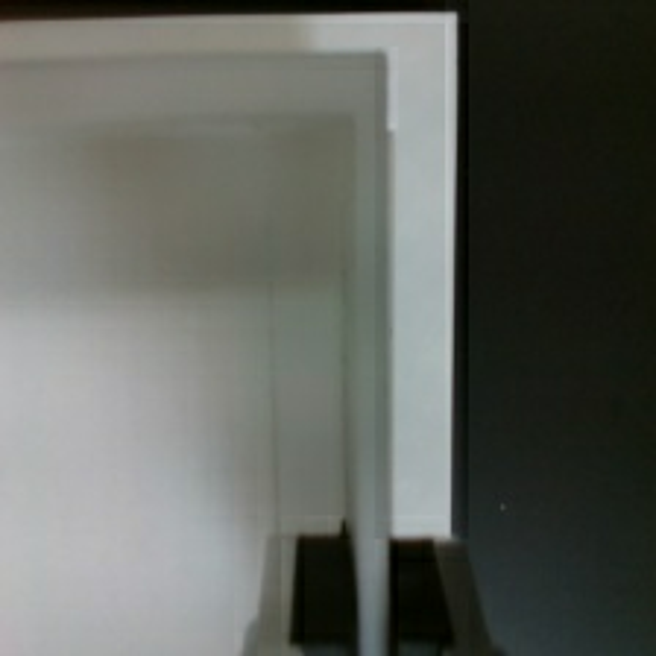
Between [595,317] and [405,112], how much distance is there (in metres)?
0.098

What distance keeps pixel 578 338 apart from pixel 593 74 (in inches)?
2.28

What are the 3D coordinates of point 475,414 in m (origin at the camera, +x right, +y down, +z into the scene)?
(0.058, 0.021, 0.187)

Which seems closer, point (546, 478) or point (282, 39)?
point (282, 39)

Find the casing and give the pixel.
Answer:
(370, 323)

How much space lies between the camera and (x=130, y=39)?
0.420ft

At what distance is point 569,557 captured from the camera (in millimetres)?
196

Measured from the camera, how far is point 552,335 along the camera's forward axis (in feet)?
0.611

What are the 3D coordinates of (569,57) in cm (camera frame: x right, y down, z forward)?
(9.1, -5.7, 17.8)

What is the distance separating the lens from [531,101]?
7.01 inches

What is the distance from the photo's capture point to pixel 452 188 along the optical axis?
150mm

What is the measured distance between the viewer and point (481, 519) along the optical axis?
7.56 inches

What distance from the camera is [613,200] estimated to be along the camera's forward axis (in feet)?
0.602

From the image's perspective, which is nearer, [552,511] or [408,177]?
[408,177]

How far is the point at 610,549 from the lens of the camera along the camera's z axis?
19.6 centimetres

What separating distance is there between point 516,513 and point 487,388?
3.4 centimetres

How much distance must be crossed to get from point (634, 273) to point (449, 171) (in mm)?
93
